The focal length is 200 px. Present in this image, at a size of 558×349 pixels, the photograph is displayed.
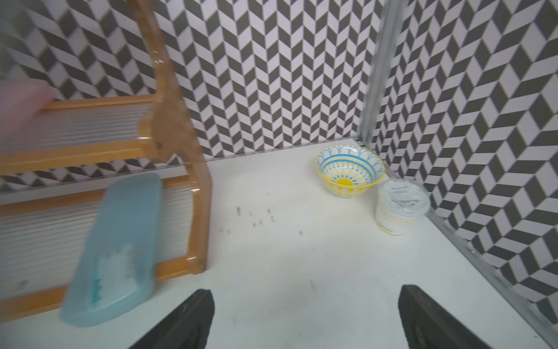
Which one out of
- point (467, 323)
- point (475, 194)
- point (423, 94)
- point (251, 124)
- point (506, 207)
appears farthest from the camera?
point (251, 124)

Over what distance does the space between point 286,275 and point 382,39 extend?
49.2 centimetres

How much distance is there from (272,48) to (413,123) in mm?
334

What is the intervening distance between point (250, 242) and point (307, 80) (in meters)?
0.357

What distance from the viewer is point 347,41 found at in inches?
16.81

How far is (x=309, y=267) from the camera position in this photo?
0.273 m

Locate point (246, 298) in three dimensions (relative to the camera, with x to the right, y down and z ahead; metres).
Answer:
(-0.054, 0.136, 0.242)

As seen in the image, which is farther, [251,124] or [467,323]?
[251,124]

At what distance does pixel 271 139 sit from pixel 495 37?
425 mm

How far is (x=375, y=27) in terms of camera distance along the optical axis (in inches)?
16.77

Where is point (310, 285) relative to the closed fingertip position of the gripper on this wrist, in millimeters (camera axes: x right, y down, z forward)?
(22, 76, 162)

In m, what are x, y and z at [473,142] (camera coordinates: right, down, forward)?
(0.301, -0.059, 0.321)

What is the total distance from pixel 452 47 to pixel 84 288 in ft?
1.983

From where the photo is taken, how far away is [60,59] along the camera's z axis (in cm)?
31.2

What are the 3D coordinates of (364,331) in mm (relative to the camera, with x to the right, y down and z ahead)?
(83, 159, 221)

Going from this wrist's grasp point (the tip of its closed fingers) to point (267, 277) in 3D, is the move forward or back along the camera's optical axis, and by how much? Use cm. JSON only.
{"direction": "forward", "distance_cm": 16.7}

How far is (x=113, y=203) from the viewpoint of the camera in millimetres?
304

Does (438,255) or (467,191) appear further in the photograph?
(467,191)

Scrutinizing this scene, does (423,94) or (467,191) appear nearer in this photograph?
(467,191)

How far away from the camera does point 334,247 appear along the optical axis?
0.296 m

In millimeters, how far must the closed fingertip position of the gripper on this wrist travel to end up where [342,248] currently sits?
219

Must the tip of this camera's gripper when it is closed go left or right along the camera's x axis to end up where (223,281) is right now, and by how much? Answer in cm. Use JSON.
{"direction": "left", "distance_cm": 9.3}

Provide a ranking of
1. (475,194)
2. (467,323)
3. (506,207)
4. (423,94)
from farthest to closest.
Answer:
(423,94) > (475,194) > (506,207) > (467,323)

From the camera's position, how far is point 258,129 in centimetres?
49.1

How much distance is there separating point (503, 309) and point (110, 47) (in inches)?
26.39

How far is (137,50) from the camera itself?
333 millimetres

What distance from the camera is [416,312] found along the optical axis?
0.246ft
